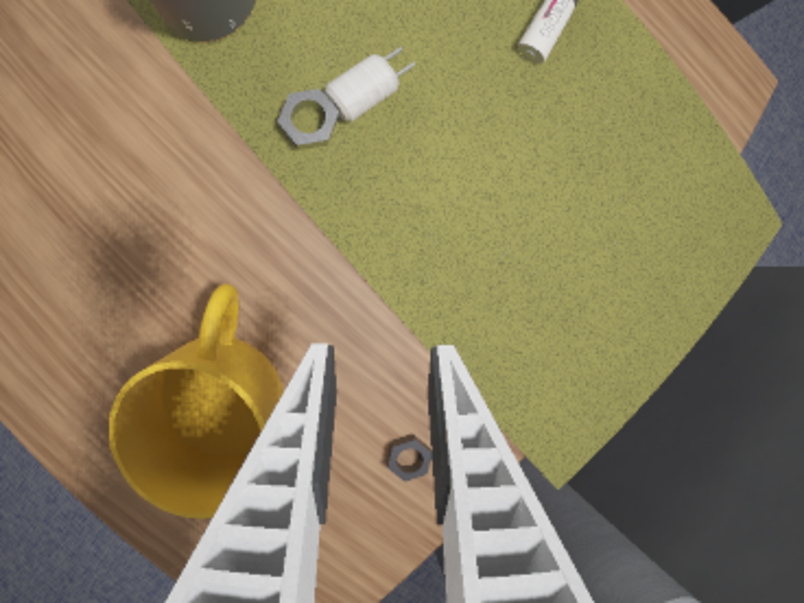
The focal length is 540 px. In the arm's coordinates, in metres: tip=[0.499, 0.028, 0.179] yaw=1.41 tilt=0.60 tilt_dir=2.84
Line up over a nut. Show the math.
Nut: pixel (416, 466)
Spot straight below the gripper: (351, 301)
Gap right in the picture ~ 0.041 m
Gap up in the picture ~ -0.107 m
Picture right, in the arm's axes = (cos(yaw), sin(yaw)) = (cos(1.41), sin(1.41)) = (0.160, 0.987)
Picture up, in the arm's axes = (-sin(yaw), cos(yaw)) = (-0.987, 0.160)
Move = gap right * picture right + gap up * picture up = 0.041 * (0.160, 0.987) + (-0.107) * (-0.987, 0.160) = (0.112, 0.023) m
Goal = tip + move = (0.499, 0.028) + (0.112, 0.023) = (0.611, 0.051) m
Length of the move = sqrt(0.112**2 + 0.023**2) = 0.114 m
Lined up to begin with (within 0.02 m)? 0.114 >= 0.02, so no
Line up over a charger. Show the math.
Charger: pixel (363, 86)
Spot straight below the gripper: (351, 301)
Gap right in the picture ~ 0.005 m
Gap up in the picture ~ 0.127 m
Picture right, in the arm's axes = (cos(yaw), sin(yaw)) = (cos(1.41), sin(1.41)) = (0.160, 0.987)
Picture up, in the arm's axes = (-sin(yaw), cos(yaw)) = (-0.987, 0.160)
Move = gap right * picture right + gap up * picture up = 0.005 * (0.160, 0.987) + 0.127 * (-0.987, 0.160) = (-0.125, 0.025) m
Goal = tip + move = (0.499, 0.028) + (-0.125, 0.025) = (0.374, 0.053) m
Length of the move = sqrt((-0.125)**2 + 0.025**2) = 0.127 m
Lined up to begin with (within 0.02 m)? 0.127 >= 0.02, so no
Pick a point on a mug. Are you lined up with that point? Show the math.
Mug: pixel (195, 416)
Spot straight below the gripper: (351, 301)
Gap right in the picture ~ -0.099 m
Gap up in the picture ~ -0.075 m
Picture right, in the arm's axes = (cos(yaw), sin(yaw)) = (cos(1.41), sin(1.41)) = (0.160, 0.987)
Picture up, in the arm's axes = (-sin(yaw), cos(yaw)) = (-0.987, 0.160)
Move = gap right * picture right + gap up * picture up = -0.099 * (0.160, 0.987) + (-0.075) * (-0.987, 0.160) = (0.058, -0.110) m
Goal = tip + move = (0.499, 0.028) + (0.058, -0.110) = (0.557, -0.082) m
Length of the move = sqrt(0.058**2 + (-0.110)**2) = 0.124 m
Lined up (within 0.02 m)? 0.124 >= 0.02, so no
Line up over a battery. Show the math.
Battery: pixel (551, 18)
Spot straight below the gripper: (351, 301)
Gap right in the picture ~ 0.129 m
Gap up in the picture ~ 0.185 m
Picture right, in the arm's axes = (cos(yaw), sin(yaw)) = (cos(1.41), sin(1.41)) = (0.160, 0.987)
Picture up, in the arm's axes = (-sin(yaw), cos(yaw)) = (-0.987, 0.160)
Move = gap right * picture right + gap up * picture up = 0.129 * (0.160, 0.987) + 0.185 * (-0.987, 0.160) = (-0.162, 0.157) m
Goal = tip + move = (0.499, 0.028) + (-0.162, 0.157) = (0.337, 0.185) m
Length of the move = sqrt((-0.162)**2 + 0.157**2) = 0.226 m
Lined up to begin with (within 0.02 m)? 0.226 >= 0.02, so no
